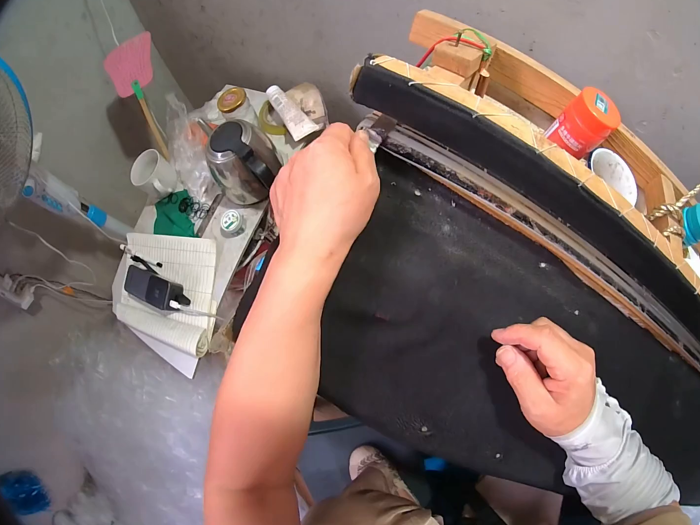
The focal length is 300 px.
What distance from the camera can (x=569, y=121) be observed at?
20.1 cm

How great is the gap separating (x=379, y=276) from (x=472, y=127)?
0.464ft

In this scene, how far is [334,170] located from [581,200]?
18.8 centimetres

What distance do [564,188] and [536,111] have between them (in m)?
0.19

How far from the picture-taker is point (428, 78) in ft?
0.64

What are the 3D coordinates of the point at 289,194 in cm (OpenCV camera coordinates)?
(-4.6, -5.0, 22.1)

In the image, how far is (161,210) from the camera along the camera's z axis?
550 mm

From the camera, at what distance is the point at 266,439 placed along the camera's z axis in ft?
0.60

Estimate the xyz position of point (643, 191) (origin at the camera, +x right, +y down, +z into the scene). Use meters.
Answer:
(0.353, -0.087, 0.229)

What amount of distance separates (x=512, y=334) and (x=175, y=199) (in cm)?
62.2

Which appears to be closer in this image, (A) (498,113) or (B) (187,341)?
(A) (498,113)

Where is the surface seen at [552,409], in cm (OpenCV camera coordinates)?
(14.4, 11.2, 16.7)

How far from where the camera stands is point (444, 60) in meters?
0.20

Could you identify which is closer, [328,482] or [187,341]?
[187,341]

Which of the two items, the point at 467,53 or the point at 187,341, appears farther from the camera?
the point at 187,341

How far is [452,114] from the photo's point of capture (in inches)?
7.52

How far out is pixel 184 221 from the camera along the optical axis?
538 millimetres

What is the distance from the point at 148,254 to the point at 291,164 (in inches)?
19.08

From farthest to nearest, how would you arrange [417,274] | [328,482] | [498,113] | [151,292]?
[328,482] → [151,292] → [417,274] → [498,113]

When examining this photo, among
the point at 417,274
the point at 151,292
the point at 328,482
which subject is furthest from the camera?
the point at 328,482

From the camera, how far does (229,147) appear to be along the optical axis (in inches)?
16.13

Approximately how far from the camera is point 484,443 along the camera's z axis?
0.22 meters

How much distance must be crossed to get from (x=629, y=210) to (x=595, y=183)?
0.04 metres
